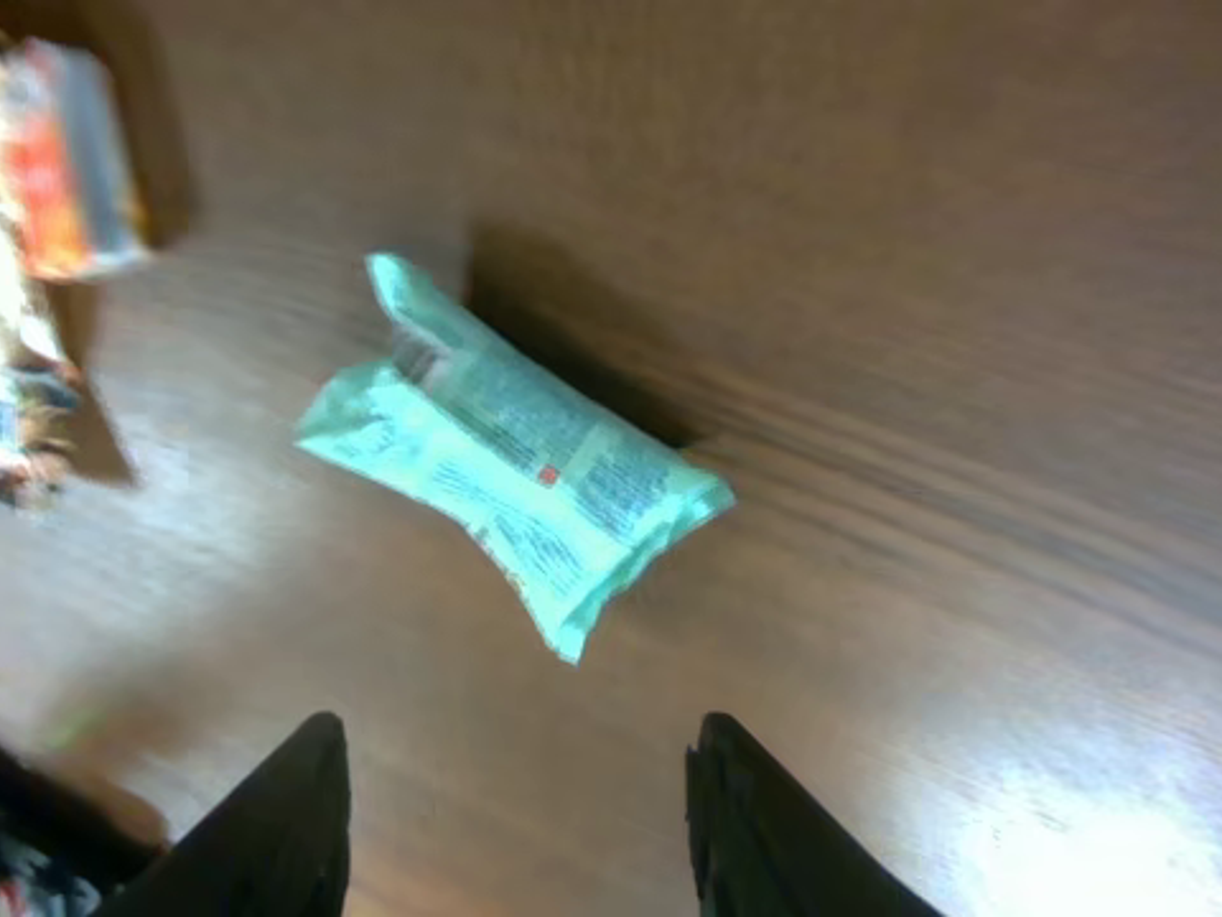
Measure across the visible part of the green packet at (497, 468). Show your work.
True span ≈ 11.1 cm
Endpoints: (352, 367), (642, 569)
Apparent span = √((642 - 352)² + (569 - 367)²) = 353 px
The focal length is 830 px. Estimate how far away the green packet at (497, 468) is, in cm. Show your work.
Distance from the camera = focal length × true span / apparent span = 830 × 11.1 / 353 = 26.1 cm
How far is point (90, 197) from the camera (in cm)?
29.6
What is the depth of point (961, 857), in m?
0.266
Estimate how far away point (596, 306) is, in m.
0.258
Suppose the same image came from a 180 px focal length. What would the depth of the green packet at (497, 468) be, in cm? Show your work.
Distance from the camera = focal length × true span / apparent span = 180 × 11.1 / 353 = 5.7 cm
